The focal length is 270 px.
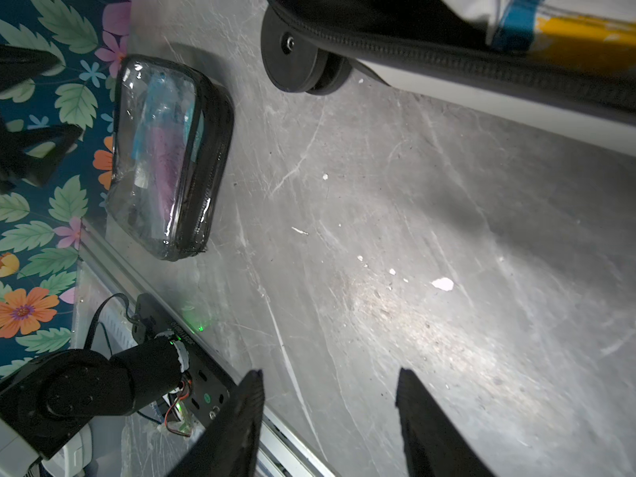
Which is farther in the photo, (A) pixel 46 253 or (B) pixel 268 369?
(A) pixel 46 253

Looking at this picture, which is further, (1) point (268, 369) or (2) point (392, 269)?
(1) point (268, 369)

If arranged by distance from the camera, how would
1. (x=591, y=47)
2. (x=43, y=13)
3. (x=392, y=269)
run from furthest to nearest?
1. (x=43, y=13)
2. (x=392, y=269)
3. (x=591, y=47)

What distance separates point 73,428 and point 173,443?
6.98 inches

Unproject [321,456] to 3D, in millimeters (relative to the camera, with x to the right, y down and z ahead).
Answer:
(4, 189, 253)

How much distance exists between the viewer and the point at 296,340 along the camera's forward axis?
0.257 metres

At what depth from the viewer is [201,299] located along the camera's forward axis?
330 mm

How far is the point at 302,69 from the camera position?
0.584 ft

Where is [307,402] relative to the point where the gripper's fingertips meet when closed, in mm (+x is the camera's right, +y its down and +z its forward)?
(-12, 97, 161)

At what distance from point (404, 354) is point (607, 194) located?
0.152 metres

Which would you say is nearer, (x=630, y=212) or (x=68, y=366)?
(x=630, y=212)

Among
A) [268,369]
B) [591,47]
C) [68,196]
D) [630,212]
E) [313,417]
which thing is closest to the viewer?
[591,47]

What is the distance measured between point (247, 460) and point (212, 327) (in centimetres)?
26.3

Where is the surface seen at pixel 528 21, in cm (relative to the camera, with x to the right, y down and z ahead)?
(7.9, -7.7, 9.6)

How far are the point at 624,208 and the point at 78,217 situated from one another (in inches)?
26.78

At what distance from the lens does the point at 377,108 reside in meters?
0.197

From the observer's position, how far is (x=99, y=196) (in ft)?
1.624

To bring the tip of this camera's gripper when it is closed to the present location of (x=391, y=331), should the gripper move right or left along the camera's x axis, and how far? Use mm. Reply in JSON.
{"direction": "right", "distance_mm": 55}

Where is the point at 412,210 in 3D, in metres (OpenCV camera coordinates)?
(0.068, -0.019, 0.191)

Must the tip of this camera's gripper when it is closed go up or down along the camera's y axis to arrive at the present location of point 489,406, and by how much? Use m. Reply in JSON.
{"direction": "down", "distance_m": 0.056}

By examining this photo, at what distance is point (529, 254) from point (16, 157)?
0.455m

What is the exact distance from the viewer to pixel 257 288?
0.279 meters

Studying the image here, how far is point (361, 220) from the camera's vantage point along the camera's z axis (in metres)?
0.212

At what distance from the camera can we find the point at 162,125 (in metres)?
0.276

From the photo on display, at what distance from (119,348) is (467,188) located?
53.9 centimetres

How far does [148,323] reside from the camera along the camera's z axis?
0.375m

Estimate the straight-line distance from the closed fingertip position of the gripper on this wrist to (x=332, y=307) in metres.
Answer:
0.138
